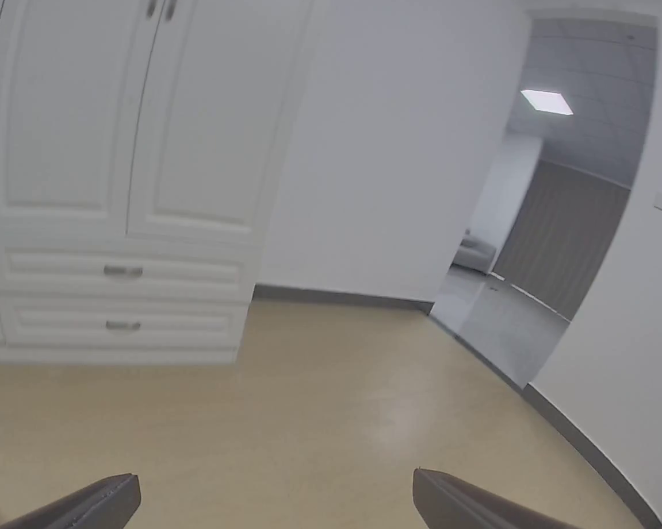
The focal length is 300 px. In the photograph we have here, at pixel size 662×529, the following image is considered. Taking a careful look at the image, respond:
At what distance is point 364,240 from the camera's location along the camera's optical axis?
1780 millimetres

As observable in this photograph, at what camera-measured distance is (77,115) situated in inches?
20.65

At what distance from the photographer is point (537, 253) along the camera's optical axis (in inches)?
211.25

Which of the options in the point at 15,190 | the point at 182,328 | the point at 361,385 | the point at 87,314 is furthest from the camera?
the point at 361,385

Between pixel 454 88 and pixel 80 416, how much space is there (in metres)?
2.306

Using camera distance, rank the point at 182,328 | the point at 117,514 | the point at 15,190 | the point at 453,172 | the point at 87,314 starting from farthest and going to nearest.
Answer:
the point at 453,172 → the point at 182,328 → the point at 87,314 → the point at 15,190 → the point at 117,514

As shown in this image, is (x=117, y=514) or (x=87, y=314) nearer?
(x=117, y=514)

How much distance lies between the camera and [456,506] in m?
0.064

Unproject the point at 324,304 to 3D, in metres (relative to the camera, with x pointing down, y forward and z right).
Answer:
(0.244, 1.833, -0.035)

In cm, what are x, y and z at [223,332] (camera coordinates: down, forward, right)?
(22.1, 93.4, -35.6)

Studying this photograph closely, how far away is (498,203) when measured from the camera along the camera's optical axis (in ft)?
18.077

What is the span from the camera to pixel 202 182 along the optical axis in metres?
0.743

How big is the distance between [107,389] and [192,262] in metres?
0.473

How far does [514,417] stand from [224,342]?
4.724 feet

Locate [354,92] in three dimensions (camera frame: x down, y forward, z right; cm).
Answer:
(-84.0, 142.1, 13.8)

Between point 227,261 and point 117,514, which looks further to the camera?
point 227,261

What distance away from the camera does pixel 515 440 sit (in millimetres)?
1120

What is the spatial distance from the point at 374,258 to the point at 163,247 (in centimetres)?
133.7

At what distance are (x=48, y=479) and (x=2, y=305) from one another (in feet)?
1.717

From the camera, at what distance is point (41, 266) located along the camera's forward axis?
0.568m

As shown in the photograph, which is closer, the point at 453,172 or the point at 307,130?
the point at 307,130

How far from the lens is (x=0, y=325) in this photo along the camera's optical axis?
1.747ft

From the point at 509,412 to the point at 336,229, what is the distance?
4.328 feet
